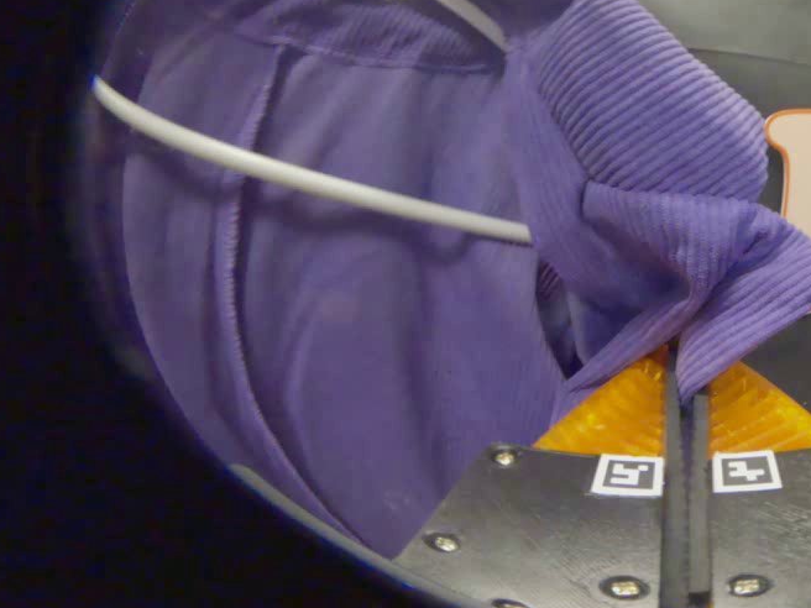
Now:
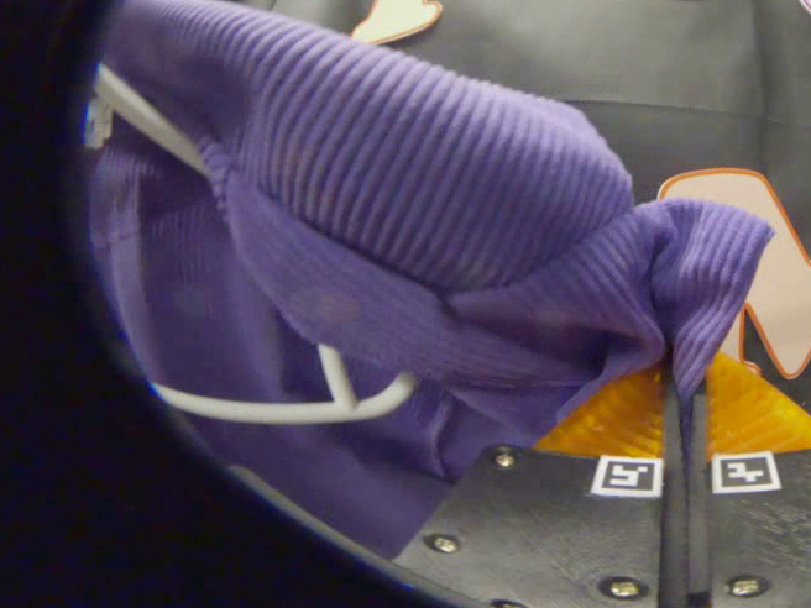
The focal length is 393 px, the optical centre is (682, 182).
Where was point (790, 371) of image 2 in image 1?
out of view
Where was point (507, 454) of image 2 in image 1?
on the gripper
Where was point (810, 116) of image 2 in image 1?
out of view
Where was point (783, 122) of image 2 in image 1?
out of view
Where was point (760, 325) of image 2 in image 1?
out of view
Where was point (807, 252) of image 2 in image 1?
out of view
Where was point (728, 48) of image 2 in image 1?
out of view
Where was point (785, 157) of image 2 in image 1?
out of view
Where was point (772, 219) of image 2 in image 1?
out of view
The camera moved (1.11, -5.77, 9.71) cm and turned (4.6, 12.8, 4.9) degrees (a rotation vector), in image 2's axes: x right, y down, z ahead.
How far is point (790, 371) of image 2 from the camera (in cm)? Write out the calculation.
In image 1: out of view, so can't triangulate
Estimated depth ≈ 40.5 cm
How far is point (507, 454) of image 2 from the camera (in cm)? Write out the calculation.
In image 1: it moves with the camera, so can't triangulate
Estimated depth ≈ 6.0 cm
